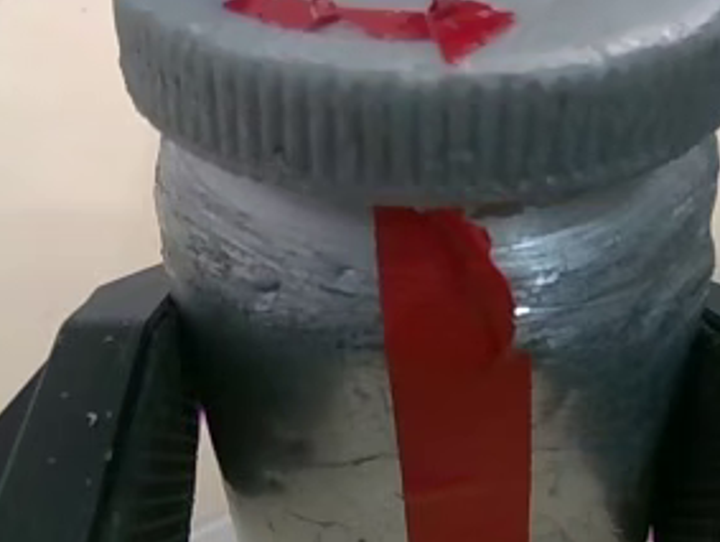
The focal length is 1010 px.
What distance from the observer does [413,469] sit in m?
0.07

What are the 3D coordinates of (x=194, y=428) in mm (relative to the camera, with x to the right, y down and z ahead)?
(-14, 14, 88)

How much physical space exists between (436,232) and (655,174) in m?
0.01

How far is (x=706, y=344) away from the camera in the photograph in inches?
3.09

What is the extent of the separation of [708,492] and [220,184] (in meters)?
0.04

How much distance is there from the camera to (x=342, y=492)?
0.08 metres

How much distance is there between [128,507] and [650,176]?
40mm

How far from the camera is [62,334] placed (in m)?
0.08

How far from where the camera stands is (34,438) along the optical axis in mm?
69

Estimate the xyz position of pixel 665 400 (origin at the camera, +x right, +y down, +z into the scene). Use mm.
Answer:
(24, 10, 79)

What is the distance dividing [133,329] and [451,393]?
26 mm

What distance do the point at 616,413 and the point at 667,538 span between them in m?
0.02

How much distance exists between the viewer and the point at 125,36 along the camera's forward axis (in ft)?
0.22

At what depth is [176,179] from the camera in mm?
73

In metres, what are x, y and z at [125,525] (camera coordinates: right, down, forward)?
(-0.015, 0.017, 0.066)

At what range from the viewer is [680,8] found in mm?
63

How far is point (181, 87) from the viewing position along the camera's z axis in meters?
0.06
